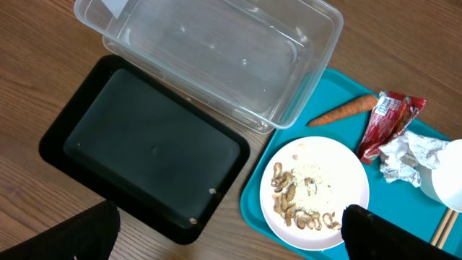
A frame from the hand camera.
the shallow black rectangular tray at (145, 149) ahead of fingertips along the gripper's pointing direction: 10 inches
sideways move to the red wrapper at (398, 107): 11 inches to the right
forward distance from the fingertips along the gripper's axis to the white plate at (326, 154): 11 inches
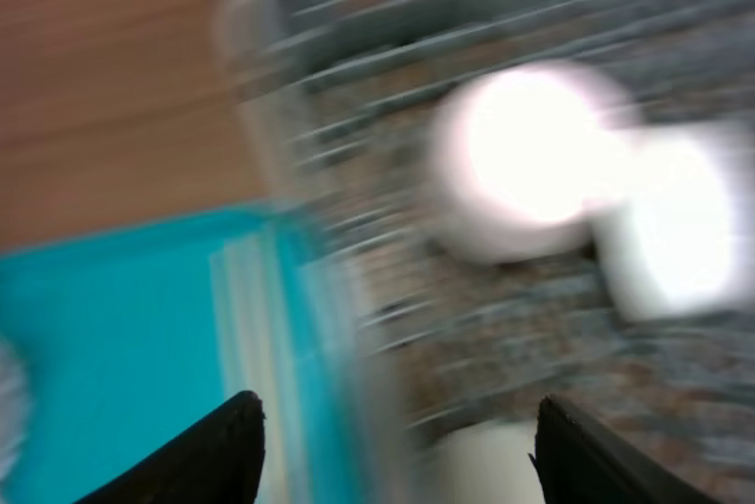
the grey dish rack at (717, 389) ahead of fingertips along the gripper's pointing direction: 6 inches
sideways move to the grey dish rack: 8 inches to the right
